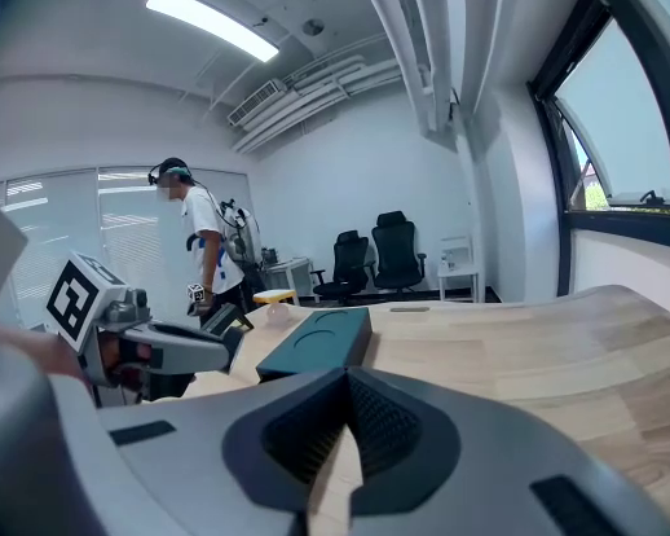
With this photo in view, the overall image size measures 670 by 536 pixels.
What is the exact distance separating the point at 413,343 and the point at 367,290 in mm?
2337

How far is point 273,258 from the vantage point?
279.5 centimetres

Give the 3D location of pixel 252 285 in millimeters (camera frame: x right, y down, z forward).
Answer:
(-1049, 219, 2403)

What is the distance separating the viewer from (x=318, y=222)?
286.0 cm

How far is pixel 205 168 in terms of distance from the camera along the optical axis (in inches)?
97.12

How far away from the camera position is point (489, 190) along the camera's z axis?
161.9cm

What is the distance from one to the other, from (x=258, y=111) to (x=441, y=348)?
10.583 ft

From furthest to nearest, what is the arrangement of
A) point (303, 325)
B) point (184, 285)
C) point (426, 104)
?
point (184, 285), point (426, 104), point (303, 325)

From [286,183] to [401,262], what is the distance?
85.31 inches

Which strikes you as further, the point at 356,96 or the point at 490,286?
the point at 356,96

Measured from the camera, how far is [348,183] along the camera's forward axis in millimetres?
2547

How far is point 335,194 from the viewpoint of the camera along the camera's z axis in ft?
8.734

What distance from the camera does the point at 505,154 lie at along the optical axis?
97.6cm

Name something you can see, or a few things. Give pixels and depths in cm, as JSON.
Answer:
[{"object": "box", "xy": [318, 339], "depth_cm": 35.9}]

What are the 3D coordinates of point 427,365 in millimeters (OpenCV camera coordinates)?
(163, 174, 302)

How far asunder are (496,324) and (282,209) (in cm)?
321.0

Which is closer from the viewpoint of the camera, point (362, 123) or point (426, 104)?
point (426, 104)

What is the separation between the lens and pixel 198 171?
7.867 feet
